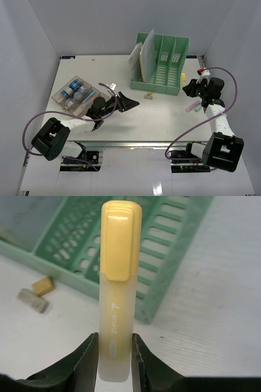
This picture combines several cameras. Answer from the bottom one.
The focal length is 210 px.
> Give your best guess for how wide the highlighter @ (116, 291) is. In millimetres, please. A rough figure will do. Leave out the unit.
23
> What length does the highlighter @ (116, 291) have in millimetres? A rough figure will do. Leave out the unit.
122
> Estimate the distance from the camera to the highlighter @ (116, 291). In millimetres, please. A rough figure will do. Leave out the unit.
130
